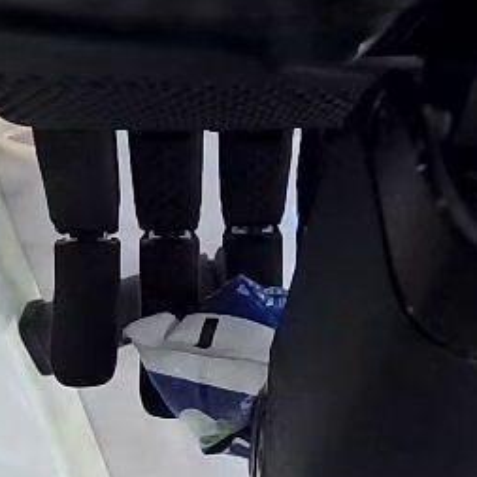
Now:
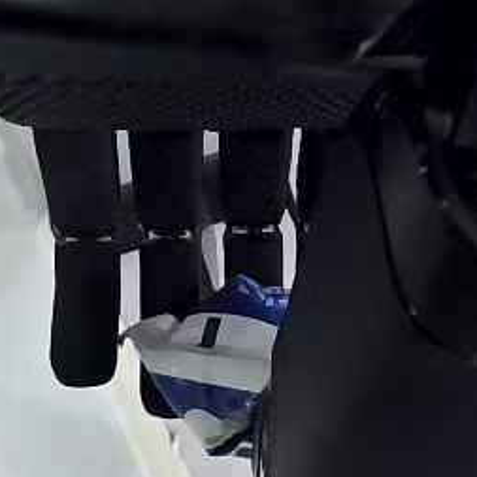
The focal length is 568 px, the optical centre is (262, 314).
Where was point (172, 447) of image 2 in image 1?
out of view
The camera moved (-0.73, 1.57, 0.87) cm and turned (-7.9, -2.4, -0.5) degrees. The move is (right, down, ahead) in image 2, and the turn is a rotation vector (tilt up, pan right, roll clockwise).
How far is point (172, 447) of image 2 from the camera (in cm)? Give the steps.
Match in image 1: out of view, so can't triangulate
Depth ≈ 55.9 cm
